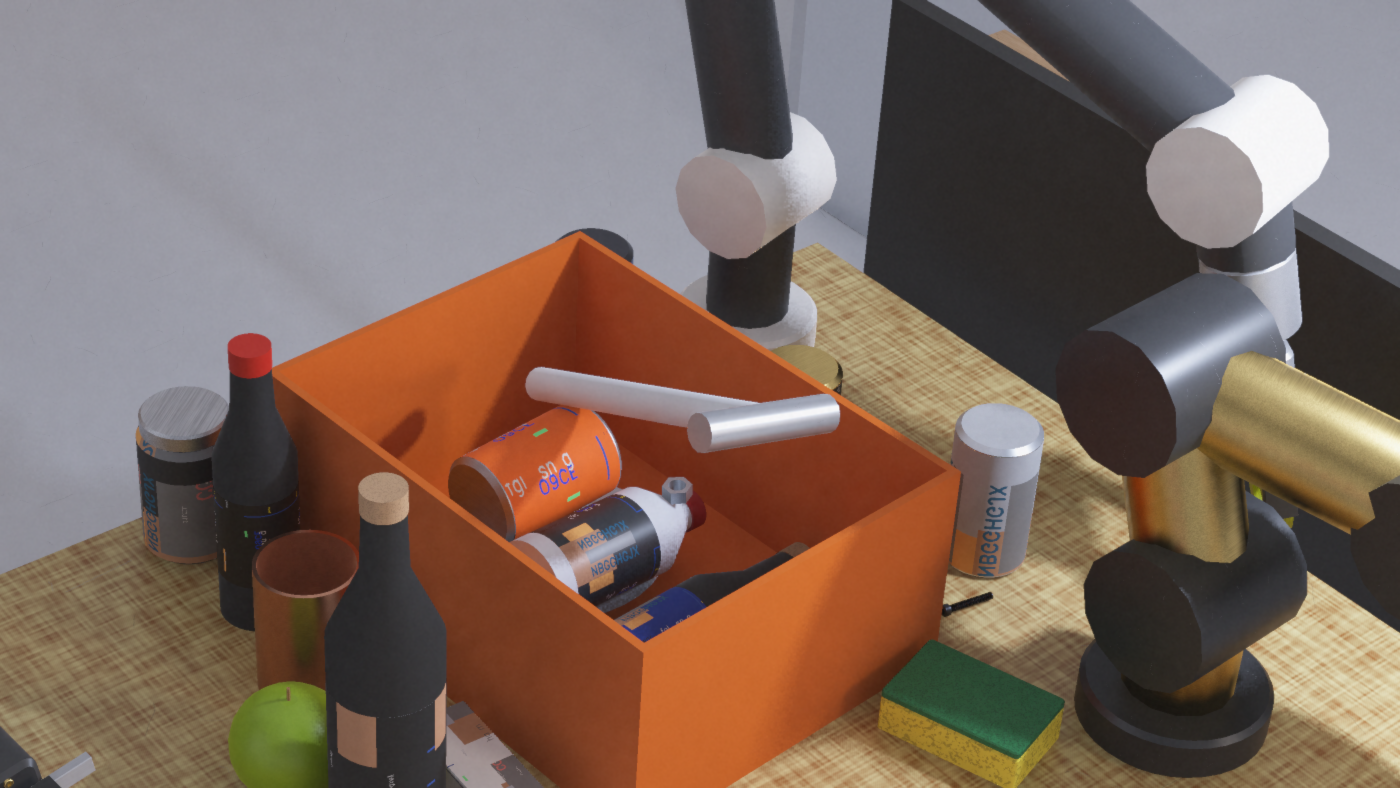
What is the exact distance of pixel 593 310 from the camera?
85.82 inches

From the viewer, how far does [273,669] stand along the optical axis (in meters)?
1.933

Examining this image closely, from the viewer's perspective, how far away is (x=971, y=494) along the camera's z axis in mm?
2070

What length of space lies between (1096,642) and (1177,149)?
1.188 ft

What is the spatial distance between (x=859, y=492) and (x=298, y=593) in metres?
0.409

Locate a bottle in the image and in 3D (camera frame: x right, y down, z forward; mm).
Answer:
[385,658], at (-193, 162, 1706)

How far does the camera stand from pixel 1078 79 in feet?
6.434

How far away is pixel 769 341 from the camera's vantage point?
7.532 feet

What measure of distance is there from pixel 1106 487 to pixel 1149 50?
0.421m

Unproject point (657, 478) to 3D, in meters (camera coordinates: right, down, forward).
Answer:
(-0.033, 0.066, 2.188)

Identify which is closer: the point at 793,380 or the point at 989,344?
the point at 793,380

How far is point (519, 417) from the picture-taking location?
2208 mm

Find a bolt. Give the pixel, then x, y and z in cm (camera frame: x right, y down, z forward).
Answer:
(965,603), at (19.8, 15.6, 207.7)

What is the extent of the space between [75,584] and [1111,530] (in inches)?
31.12

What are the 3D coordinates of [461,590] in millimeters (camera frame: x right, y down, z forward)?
(-163, 134, 1902)

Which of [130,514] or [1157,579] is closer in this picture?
[1157,579]

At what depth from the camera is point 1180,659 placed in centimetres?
188.2

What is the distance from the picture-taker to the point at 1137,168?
224.6 centimetres

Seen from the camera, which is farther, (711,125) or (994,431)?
(711,125)
